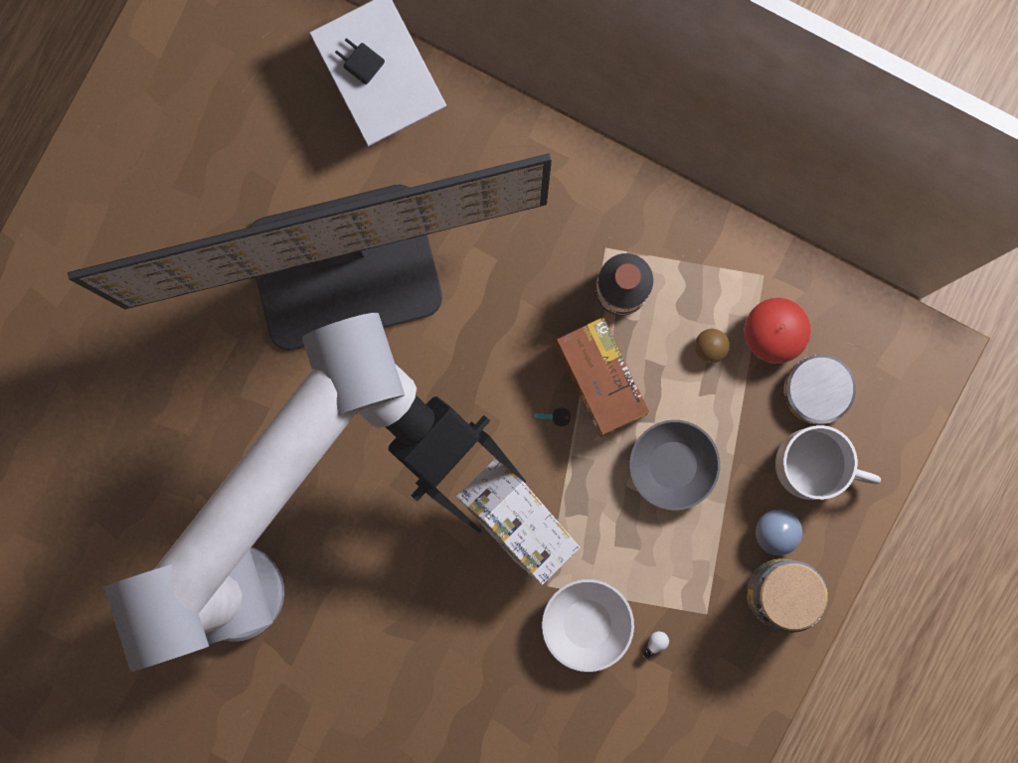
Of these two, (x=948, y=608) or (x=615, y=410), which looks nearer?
(x=615, y=410)

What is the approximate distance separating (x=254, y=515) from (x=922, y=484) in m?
1.539

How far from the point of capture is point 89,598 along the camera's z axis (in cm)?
263.1

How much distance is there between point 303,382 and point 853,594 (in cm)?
75.4

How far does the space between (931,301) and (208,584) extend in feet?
5.379

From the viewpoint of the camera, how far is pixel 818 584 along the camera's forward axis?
250.5 centimetres

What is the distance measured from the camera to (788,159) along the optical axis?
305.9cm

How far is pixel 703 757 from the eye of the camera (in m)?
2.617

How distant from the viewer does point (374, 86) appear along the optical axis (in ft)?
8.489

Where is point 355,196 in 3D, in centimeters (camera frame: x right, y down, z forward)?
(-19.1, -23.1, 265.2)

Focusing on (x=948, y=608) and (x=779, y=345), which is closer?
(x=779, y=345)

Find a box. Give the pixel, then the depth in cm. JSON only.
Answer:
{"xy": [601, 377], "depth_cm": 257.2}

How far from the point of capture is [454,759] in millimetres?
2617

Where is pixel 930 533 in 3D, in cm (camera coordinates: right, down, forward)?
(69.5, 25.0, 351.6)

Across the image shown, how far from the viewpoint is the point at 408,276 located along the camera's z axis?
2.645 metres

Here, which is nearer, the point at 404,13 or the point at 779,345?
the point at 779,345

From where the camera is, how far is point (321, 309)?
2643mm

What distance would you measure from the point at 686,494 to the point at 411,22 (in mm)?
1198
